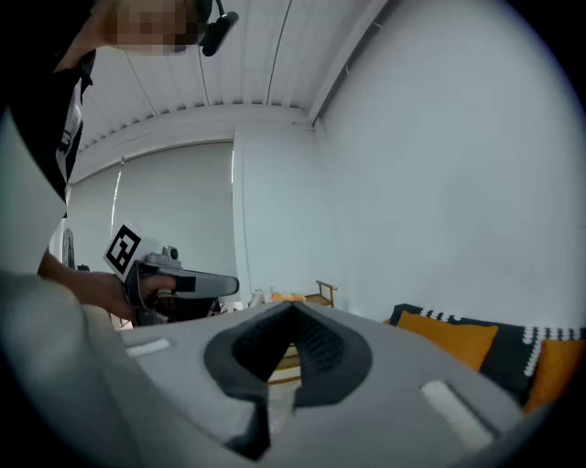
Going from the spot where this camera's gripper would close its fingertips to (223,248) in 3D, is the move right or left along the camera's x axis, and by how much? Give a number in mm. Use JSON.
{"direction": "left", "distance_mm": 708}

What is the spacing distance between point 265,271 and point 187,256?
0.87 m

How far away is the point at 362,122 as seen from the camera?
1073 millimetres

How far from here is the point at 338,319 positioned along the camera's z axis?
77mm

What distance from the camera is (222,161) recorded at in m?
1.45

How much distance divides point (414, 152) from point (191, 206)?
2.05 m

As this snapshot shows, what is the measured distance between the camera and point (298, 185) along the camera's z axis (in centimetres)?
144.1

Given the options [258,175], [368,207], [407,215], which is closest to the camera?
[407,215]

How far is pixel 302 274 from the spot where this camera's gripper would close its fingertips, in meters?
1.22

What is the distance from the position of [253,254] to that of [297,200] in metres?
0.69

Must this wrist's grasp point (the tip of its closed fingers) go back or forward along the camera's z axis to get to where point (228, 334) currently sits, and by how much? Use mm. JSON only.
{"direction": "back", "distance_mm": 51}

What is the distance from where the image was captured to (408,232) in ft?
2.56

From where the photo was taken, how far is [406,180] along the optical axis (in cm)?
76.9

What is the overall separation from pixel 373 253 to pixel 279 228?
0.87 m

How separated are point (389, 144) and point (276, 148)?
1.18 metres

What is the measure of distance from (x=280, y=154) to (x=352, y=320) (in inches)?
66.68

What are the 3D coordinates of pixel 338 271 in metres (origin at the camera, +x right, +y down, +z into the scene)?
(0.454, 0.419, 1.363)

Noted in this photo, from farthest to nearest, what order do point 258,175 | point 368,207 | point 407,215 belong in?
point 258,175
point 368,207
point 407,215

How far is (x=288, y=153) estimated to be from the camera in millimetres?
1499

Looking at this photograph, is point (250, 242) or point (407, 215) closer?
point (407, 215)

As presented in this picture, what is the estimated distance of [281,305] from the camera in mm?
99

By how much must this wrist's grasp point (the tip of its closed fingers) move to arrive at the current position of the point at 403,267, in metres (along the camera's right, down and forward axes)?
(0.773, 0.200, 0.703)

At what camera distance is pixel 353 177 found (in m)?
1.25

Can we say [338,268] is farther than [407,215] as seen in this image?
Yes

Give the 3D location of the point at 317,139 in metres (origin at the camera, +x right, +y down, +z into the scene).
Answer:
(0.308, -1.244, 1.646)

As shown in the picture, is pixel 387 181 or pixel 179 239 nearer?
pixel 387 181

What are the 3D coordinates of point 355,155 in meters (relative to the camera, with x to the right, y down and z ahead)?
(0.610, -0.756, 1.210)
